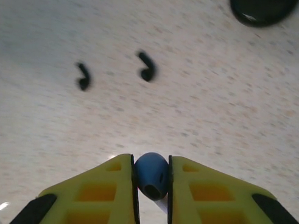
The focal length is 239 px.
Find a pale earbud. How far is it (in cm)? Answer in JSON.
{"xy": [151, 176], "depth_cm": 7.8}
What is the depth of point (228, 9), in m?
0.197
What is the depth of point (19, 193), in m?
0.310
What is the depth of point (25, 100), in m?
0.310
